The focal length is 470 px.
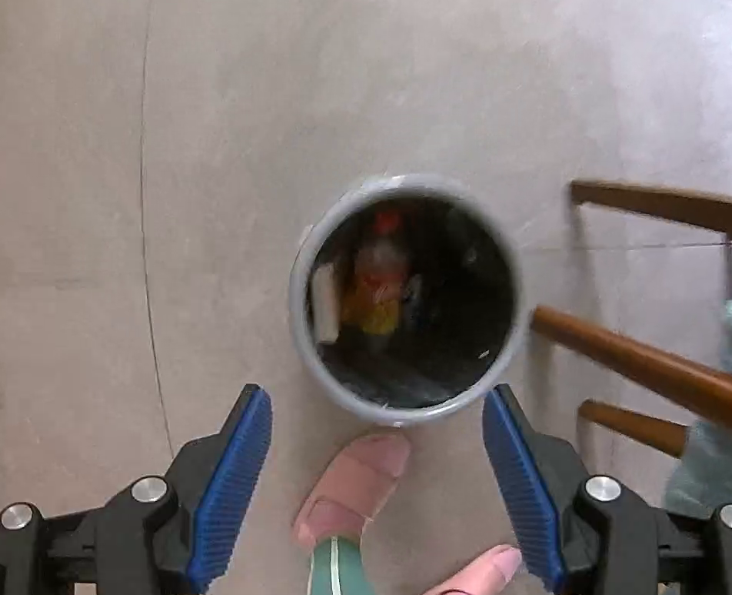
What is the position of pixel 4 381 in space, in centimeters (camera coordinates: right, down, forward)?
(-58.6, 13.8, 59.8)

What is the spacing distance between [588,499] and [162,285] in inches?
25.41

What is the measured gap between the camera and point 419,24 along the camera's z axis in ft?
2.13

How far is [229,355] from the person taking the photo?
0.66 m

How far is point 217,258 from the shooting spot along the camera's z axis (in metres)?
0.64

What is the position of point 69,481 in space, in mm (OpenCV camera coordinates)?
(-489, 304, 629)

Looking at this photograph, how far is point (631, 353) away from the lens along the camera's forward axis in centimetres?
51.9

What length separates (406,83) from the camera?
2.150ft

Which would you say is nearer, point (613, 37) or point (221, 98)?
point (221, 98)

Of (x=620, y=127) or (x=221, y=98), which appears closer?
(x=221, y=98)

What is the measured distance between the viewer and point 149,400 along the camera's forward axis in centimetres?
64.1

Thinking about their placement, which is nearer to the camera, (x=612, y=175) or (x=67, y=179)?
(x=67, y=179)

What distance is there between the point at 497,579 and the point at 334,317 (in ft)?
1.93

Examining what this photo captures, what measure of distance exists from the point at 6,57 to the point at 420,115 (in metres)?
0.71

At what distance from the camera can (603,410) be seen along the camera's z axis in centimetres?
70.8

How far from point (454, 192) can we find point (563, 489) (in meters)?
0.39

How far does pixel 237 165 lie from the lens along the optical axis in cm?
63.1
